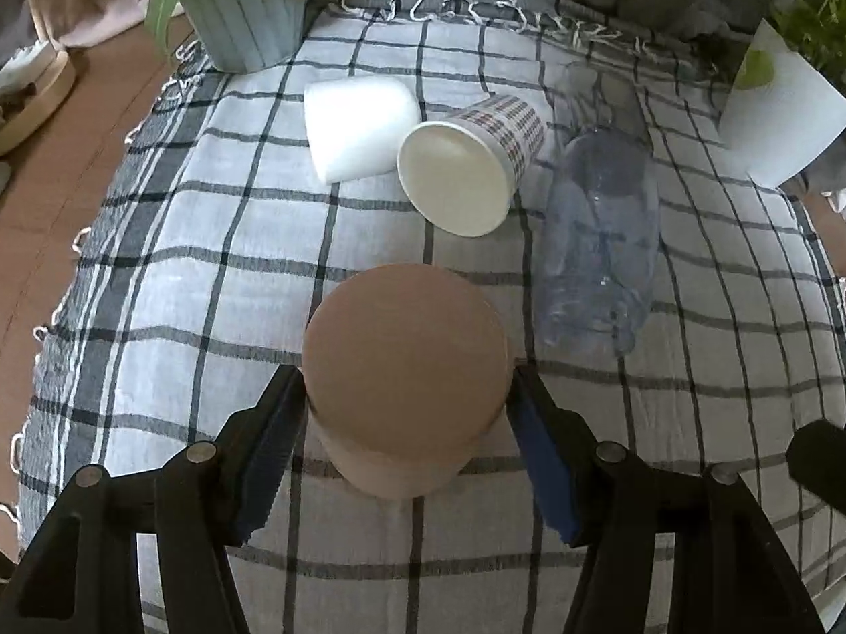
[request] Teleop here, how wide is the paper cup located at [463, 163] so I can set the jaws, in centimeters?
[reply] 6 centimeters
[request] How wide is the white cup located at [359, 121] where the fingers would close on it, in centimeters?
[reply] I'd estimate 7 centimeters.
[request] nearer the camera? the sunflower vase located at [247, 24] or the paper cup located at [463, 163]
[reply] Going with the paper cup.
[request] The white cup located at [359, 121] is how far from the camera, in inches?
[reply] Roughly 9 inches from the viewpoint.
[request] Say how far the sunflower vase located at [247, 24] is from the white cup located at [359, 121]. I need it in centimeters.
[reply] They're about 17 centimeters apart.
